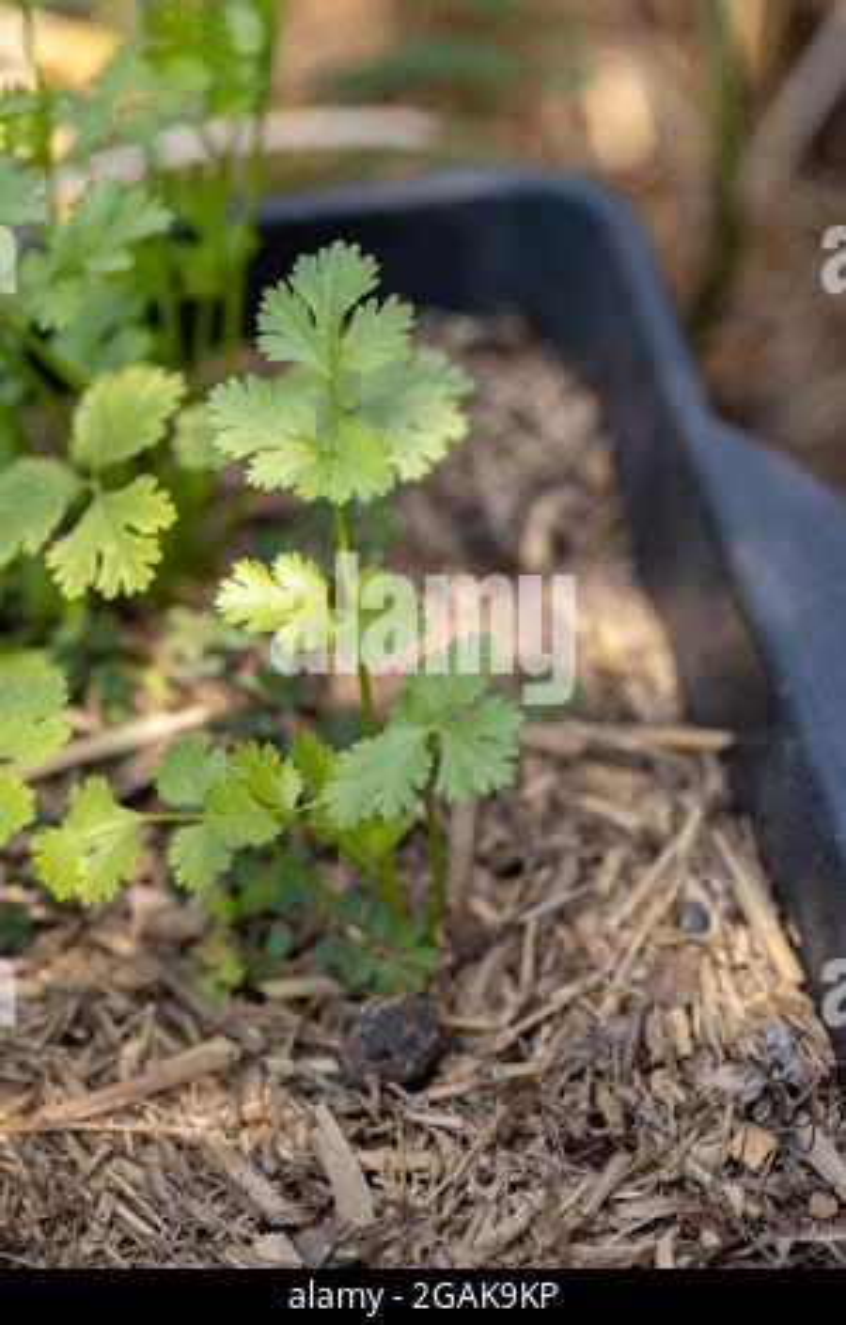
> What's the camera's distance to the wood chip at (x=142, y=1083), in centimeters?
46.2 centimeters.
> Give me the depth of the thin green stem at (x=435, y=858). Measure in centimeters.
46.2 centimeters.
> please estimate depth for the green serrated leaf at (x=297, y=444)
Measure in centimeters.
43.2 centimeters.
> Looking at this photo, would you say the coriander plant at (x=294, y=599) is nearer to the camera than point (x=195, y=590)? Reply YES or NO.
YES.
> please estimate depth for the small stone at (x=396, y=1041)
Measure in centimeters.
45.8 centimeters.
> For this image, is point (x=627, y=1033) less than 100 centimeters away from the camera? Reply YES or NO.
YES.
